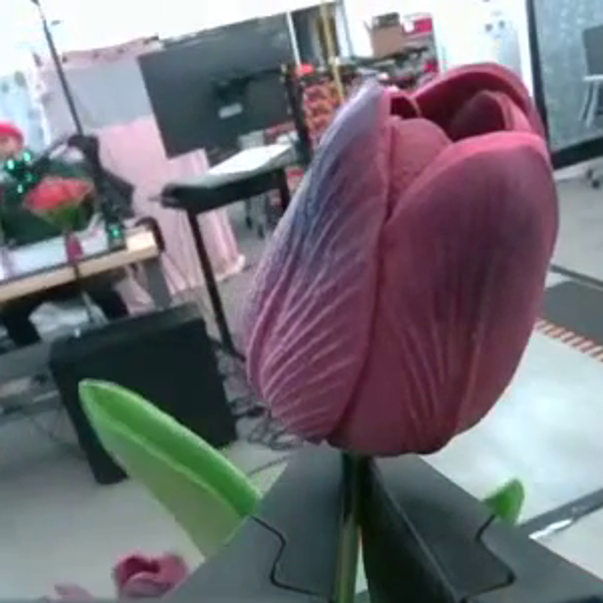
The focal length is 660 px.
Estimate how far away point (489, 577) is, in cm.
6.2
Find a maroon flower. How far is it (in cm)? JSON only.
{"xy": [407, 262], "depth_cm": 8.2}
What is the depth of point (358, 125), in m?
0.084
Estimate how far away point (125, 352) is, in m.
2.250
